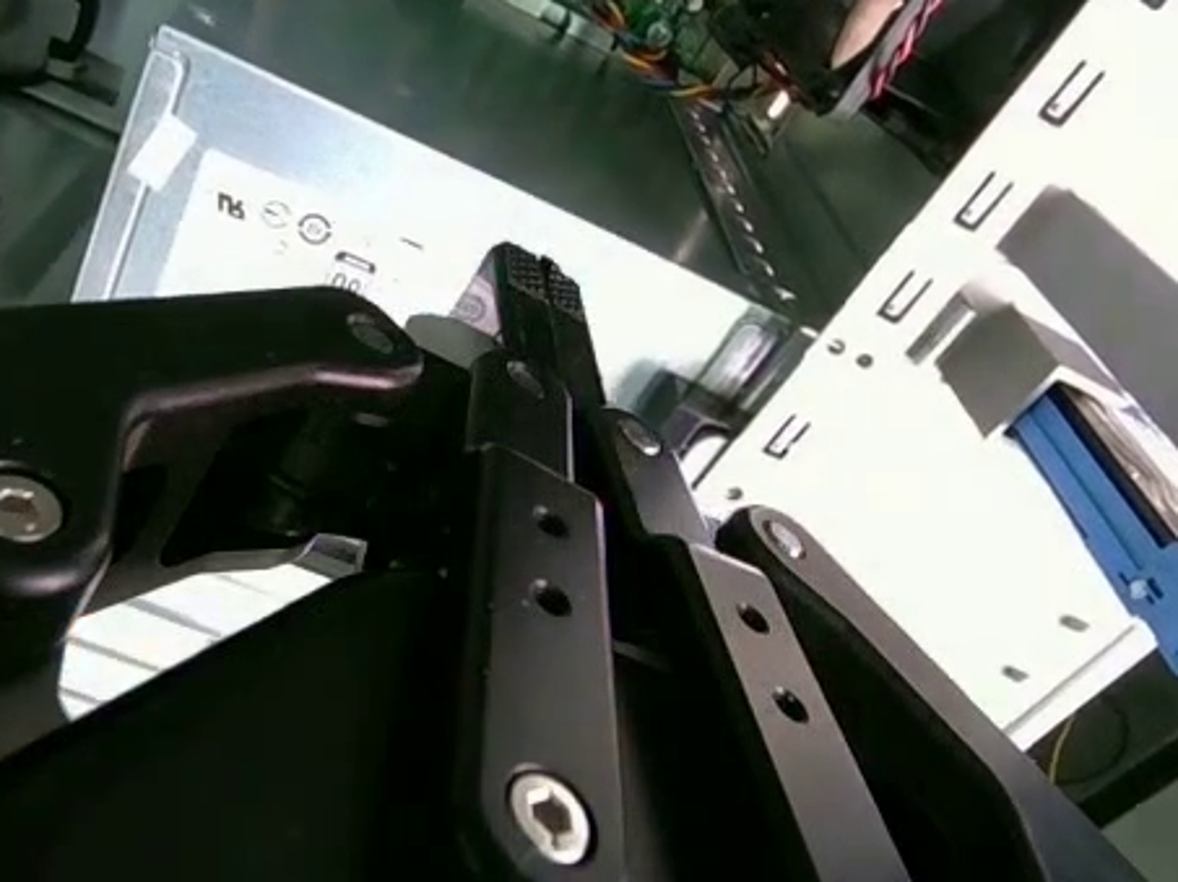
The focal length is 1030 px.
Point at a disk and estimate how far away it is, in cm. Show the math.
Pixel: (1137, 542)
Edge pixels: (1101, 569), (1164, 523)
Span in pixels = √((1164 − 1101)² + (569 − 523)²) = 78 px
Actual span ≈ 2.2 cm
Depth = focal length × actual span ÷ span in pixels = 1030 × 2.2 ÷ 78 = 29.1 cm
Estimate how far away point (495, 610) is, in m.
0.079
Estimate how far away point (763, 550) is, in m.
0.116
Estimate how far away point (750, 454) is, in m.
0.218
